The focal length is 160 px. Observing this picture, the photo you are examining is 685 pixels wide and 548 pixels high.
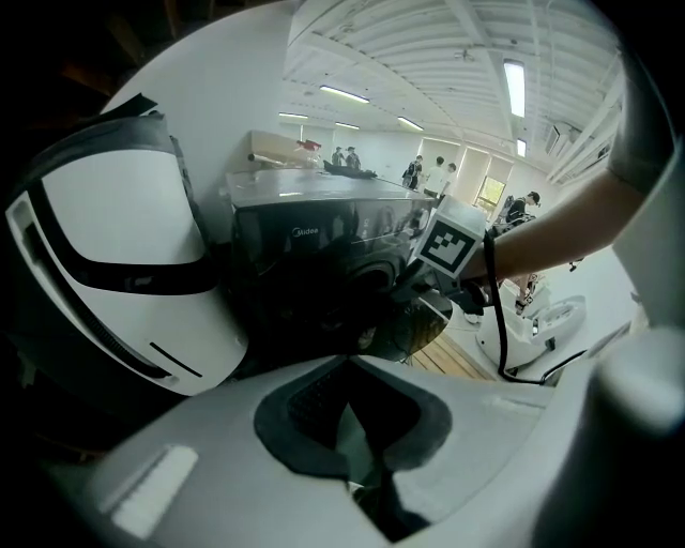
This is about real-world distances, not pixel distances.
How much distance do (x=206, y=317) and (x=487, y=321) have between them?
2366 mm

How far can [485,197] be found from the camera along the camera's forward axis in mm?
3562

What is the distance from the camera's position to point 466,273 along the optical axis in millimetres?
186

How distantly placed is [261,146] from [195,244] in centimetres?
120.6

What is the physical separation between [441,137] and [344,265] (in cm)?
597.4

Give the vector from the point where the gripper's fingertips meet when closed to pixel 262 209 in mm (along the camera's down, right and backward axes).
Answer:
(-149, -124, -99)

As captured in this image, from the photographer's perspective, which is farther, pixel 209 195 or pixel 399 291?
pixel 209 195

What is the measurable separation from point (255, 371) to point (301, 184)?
801mm

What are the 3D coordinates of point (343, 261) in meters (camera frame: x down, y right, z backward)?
(-0.031, -0.001, -0.358)

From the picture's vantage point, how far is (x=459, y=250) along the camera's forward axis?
16.0 centimetres

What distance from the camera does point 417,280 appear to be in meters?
0.231

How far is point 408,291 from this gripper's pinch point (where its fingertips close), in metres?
0.176

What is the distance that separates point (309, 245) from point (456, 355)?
147.0cm

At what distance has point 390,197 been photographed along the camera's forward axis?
0.340 meters

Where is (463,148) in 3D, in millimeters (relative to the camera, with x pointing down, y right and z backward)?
(-3718, 3508, -3314)

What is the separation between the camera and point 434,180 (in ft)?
11.642

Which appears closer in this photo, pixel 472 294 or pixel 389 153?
pixel 472 294

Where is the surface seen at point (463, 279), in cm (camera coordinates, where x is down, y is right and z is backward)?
(0.6, 16.6, -19.3)

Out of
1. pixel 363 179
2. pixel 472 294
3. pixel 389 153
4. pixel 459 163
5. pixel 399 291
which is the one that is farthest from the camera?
pixel 389 153

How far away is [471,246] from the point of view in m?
0.149

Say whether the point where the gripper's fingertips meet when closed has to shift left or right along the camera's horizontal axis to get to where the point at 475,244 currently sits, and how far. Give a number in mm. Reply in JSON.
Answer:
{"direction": "right", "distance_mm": 135}

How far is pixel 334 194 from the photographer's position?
0.945 ft

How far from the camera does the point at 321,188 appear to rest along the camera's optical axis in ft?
1.039

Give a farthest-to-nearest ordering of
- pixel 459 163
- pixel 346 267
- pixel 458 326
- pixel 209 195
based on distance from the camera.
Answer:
pixel 459 163 → pixel 458 326 → pixel 209 195 → pixel 346 267

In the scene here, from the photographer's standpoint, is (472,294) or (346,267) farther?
(346,267)

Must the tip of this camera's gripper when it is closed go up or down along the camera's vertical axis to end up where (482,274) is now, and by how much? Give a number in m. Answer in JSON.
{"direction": "up", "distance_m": 0.055}

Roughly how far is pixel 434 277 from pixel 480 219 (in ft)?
0.317
